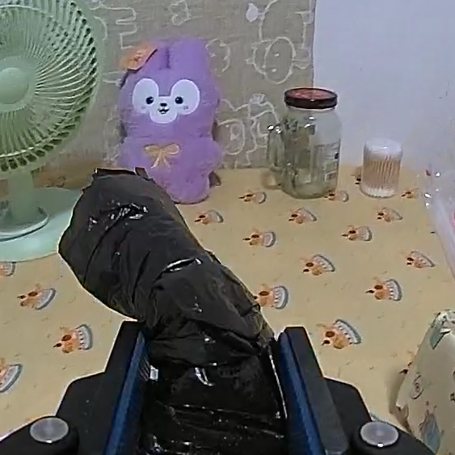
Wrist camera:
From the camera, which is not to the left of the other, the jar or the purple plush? the jar
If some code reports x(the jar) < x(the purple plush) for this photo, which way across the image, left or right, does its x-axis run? left
